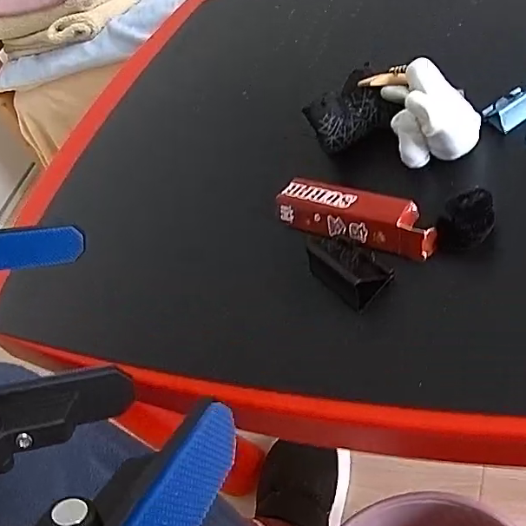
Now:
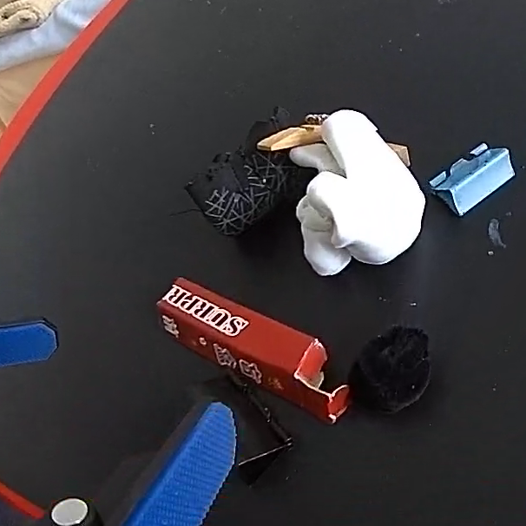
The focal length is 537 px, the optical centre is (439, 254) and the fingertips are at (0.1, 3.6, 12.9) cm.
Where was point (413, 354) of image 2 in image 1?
[484, 202]
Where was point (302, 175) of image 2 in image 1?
[388, 108]
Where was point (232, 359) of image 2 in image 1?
[342, 226]
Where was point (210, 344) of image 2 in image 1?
[324, 217]
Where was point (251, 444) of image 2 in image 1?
[365, 274]
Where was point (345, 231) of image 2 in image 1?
[436, 123]
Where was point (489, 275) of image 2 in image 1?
out of view
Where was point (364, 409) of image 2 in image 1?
[444, 252]
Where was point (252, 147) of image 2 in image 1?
[351, 87]
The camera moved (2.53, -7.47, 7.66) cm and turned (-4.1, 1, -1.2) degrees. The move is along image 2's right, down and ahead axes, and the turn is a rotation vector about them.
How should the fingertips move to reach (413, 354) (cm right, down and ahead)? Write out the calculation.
In image 1: (484, 202)
Lens distortion: small
With the camera's turn undone = (484, 202) rotated by (4.1, -1, 1.2) degrees = (476, 164)
Parallax in y = 164 - 354 = -190 px
Pixels from centre = 164 - 254 = -90 px
Depth = (focal length * move down - pixels from centre * move ahead) / parallax = (537 * (-7.47) - (-90) * 7.66) / (-190) = (-4011.39 - (-689.4)) / (-190) = -3321.99 / (-190) = 17.5 cm
Right of the camera = (x - centre x) * depth / focal length = (413 - 439) * 17.5 / 537 = -0.8 cm
Down from the camera = (y - centre y) * depth / focal length = (354 - 254) * 17.5 / 537 = 3.3 cm
Offset = (right, down, depth) - fingertips = (-0.8, 3.3, 17.5) - (0.1, 3.6, 12.9) = (-0.9, -0.3, 4.6) cm
Would the fingertips close on that exact spot? no
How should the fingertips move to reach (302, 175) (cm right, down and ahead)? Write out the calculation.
In image 1: (388, 108)
Lens distortion: small
With the camera's turn undone = (388, 108) rotated by (4.1, -1, 1.2) degrees = (381, 64)
Parallax in y = 64 - 175 = -111 px
Pixels from centre = 64 - 254 = -190 px
Depth = (focal length * move down - pixels from centre * move ahead) / parallax = (537 * (-7.47) - (-190) * 7.66) / (-111) = (-4011.39 - (-1455.4)) / (-111) = -2555.99 / (-111) = 23.0 cm
Right of the camera ~ -6.0 cm
Down from the camera ~ -3.5 cm
Offset = (right, down, depth) - fingertips = (-6.0, -3.5, 23.0) - (0.1, 3.6, 12.9) = (-6.1, -7.1, 10.1) cm
Would the fingertips close on that exact spot? no
